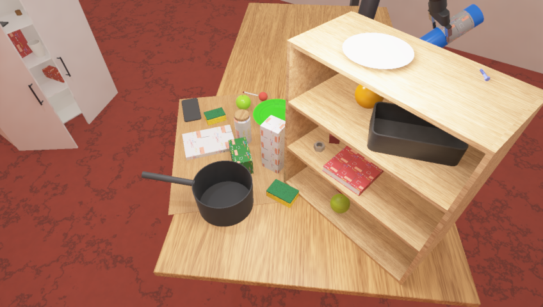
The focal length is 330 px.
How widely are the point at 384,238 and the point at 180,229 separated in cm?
67.0

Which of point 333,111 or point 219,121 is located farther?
point 219,121

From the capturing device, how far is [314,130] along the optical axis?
113.9 centimetres

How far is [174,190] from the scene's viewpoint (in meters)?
1.21

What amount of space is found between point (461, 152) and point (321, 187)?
535 mm

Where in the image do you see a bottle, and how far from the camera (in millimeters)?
(458, 26), 1346 millimeters

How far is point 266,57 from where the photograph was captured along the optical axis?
6.023 ft

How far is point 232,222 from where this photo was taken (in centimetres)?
109.4

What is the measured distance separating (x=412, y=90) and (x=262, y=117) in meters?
0.87

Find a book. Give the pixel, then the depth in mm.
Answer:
(352, 170), 985 mm

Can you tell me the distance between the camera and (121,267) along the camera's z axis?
188.2 centimetres

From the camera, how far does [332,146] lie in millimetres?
1085

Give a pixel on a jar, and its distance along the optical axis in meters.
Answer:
[243, 125], 1.279 meters

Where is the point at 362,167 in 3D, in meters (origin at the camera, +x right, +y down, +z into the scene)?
(0.273, 0.041, 0.993)

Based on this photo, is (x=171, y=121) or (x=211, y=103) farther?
(x=171, y=121)

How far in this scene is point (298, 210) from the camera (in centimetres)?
115.1

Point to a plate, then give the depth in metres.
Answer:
(378, 50), 0.772 metres

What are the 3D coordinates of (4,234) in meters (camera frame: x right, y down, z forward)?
(-1.651, 0.500, 2.036)

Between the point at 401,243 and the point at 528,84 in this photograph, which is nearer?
the point at 528,84

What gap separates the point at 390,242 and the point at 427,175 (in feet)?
1.23

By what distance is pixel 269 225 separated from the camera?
3.643ft
